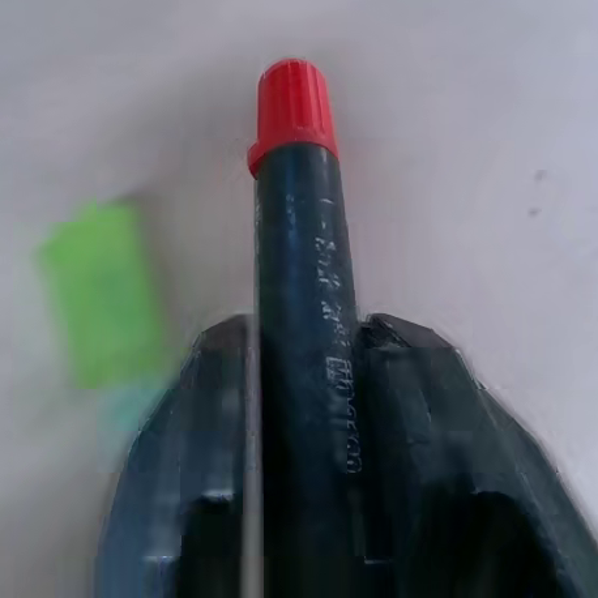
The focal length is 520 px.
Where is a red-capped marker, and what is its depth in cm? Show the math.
Pixel: (297, 233)
Opposite edges: (259, 331), (356, 327)
Size in the image = √((356 - 259)² + (331 - 327)²) = 97 px
Physical size ≈ 1.6 cm
Distance = focal length × physical size / size in the image = 520 × 1.6 / 97 = 8.6 cm
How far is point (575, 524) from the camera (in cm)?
5.7
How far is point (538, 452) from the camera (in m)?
0.062
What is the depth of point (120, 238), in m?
0.117
